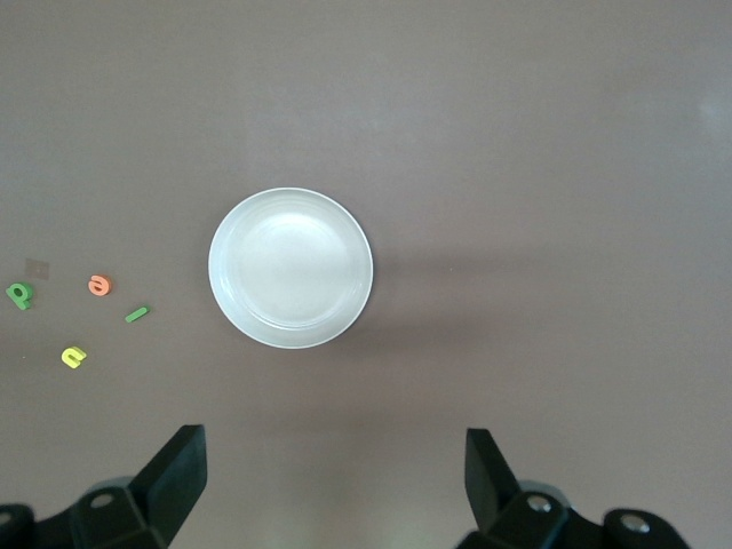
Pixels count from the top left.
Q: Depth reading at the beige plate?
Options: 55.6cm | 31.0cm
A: 55.6cm
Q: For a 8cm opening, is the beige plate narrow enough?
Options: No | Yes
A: No
